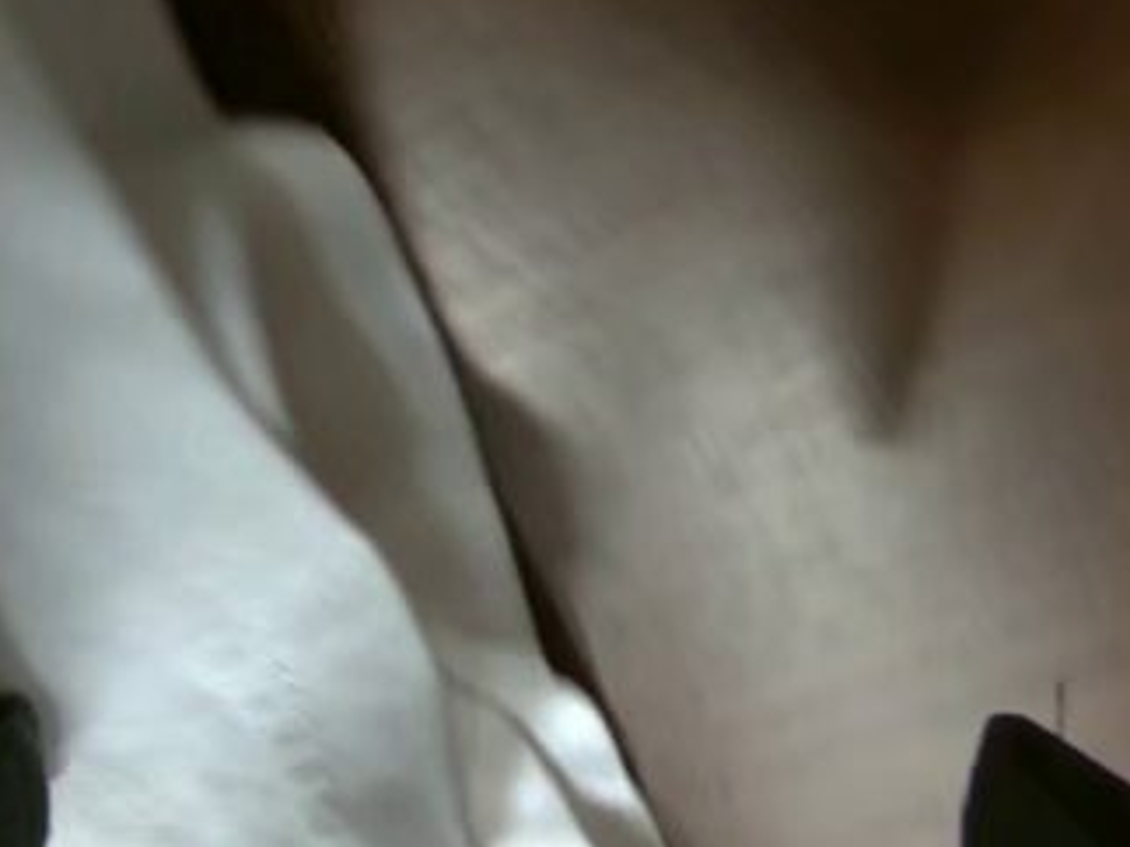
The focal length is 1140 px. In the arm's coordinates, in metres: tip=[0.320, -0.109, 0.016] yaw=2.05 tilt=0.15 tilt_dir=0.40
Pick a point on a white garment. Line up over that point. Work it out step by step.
White garment: pixel (155, 470)
Spot straight below the gripper: (510, 586)
Error right in the image ≈ -0.033 m
Error up in the image ≈ 0.016 m
Image right, in the arm's axes = (cos(yaw), sin(yaw)) = (cos(2.05), sin(2.05)) = (-0.461, 0.887)
Image up, in the arm's axes = (-sin(yaw), cos(yaw)) = (-0.887, -0.461)
Move = error right × image right + error up × image up = -0.033 × (-0.461, 0.887) + 0.016 × (-0.887, -0.461) = (0.001, -0.037) m
New position = tip + move = (0.320, -0.109) + (0.001, -0.037) = (0.321, -0.146) m
Length of the move = √(0.001² + (-0.037)²) = 0.037 m
Lined up to begin with (within 0.02 m)? 0.037 ≥ 0.02, so no
